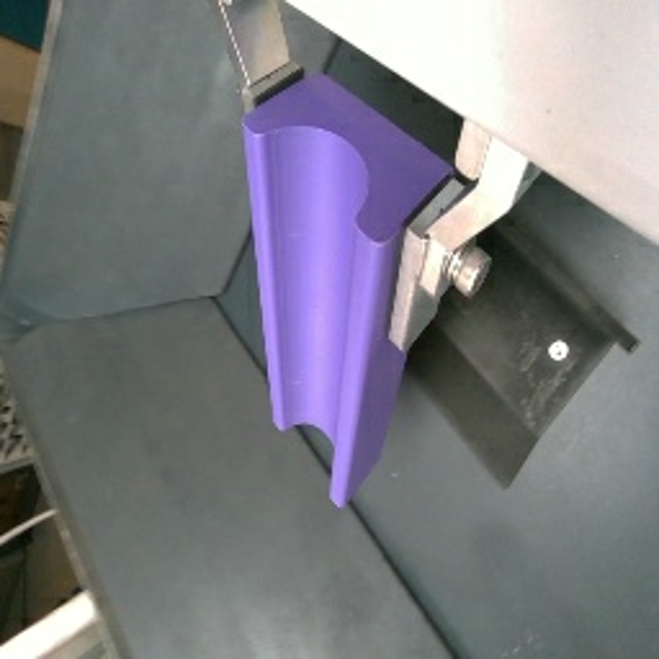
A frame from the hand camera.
What's the additional depth of point (166, 526) compared with point (369, 135)?
243 millimetres
Point (495, 173) or point (186, 55), which one's closer?
point (495, 173)
Can you measure point (186, 55) to point (315, 523)?
335 millimetres
What is the distance between point (495, 173) and point (166, 526), measured point to point?
367 millimetres
